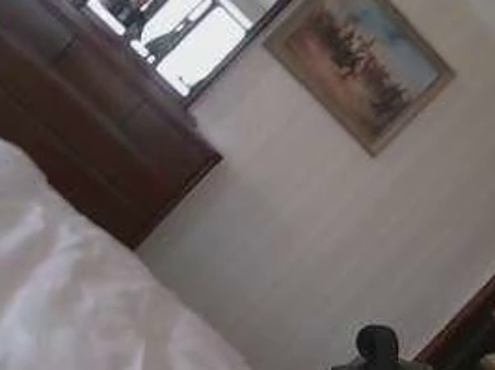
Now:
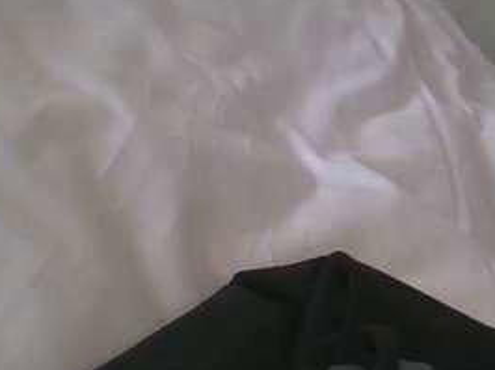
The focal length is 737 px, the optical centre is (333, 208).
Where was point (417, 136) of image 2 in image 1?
out of view
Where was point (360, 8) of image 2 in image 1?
out of view
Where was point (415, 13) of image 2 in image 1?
out of view
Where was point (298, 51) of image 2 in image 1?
out of view
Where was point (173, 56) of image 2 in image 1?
out of view
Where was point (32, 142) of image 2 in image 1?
out of view
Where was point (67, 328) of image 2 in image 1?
out of view
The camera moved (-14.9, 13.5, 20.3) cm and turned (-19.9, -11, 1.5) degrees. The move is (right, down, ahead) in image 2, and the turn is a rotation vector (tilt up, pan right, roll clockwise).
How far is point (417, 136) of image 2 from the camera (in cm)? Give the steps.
Match in image 1: out of view, so can't triangulate
Estimated depth ≈ 53.3 cm
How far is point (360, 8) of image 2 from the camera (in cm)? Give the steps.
Match in image 1: out of view, so can't triangulate
Estimated depth ≈ 72.9 cm
